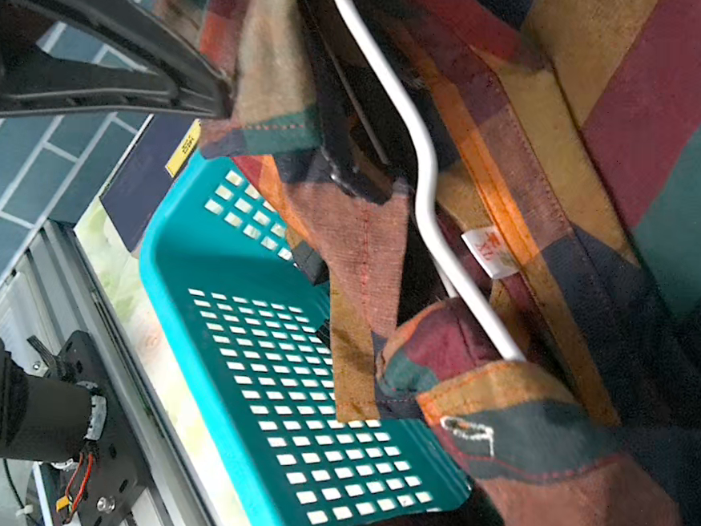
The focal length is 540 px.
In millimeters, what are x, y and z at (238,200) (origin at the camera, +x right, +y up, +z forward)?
(-67, 36, 371)

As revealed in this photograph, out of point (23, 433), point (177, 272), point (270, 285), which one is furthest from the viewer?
point (23, 433)

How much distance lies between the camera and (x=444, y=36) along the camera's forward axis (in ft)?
0.575

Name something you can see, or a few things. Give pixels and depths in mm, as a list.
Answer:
- teal basket (280, 378): 302 mm

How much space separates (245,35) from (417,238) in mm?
73

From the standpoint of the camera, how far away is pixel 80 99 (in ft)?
0.586

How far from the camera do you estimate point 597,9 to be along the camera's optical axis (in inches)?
6.89

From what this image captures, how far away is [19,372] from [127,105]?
0.366 m

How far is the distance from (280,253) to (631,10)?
27.5 centimetres

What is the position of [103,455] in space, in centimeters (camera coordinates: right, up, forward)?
(-19.4, -14.8, 47.9)

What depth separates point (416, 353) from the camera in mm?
159

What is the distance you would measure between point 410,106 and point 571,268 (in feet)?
0.225

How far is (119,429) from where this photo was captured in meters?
0.478

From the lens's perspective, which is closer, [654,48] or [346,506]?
[654,48]

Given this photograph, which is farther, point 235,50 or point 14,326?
point 14,326

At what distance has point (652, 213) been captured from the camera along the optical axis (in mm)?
161

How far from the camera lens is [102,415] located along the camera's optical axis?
0.494 m

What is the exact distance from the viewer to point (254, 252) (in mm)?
386
